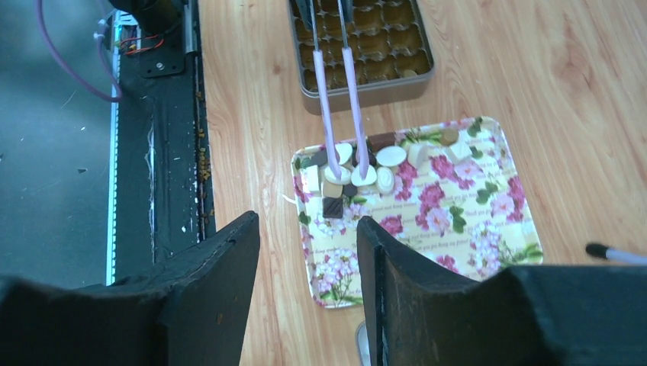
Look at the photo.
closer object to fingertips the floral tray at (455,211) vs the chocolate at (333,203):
The chocolate.
